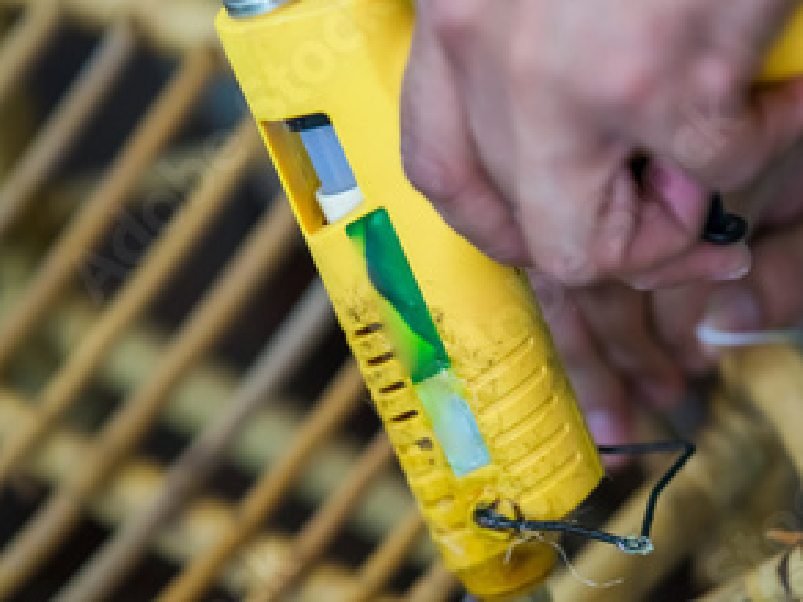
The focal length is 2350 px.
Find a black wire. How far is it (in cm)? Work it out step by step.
Location: (589, 531)
Edge pixels: (485, 529), (694, 449)
Span in pixels = √((694 - 485)² + (529 - 449)²) = 224 px
Real span ≈ 5.4 cm
Depth = focal length · real span / span in pixels = 2350 · 5.4 / 224 = 56.7 cm
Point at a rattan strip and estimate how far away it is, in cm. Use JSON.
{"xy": [136, 413], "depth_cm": 80.3}
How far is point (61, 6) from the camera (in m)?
0.814
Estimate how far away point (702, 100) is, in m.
0.474
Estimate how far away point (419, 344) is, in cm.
56.1
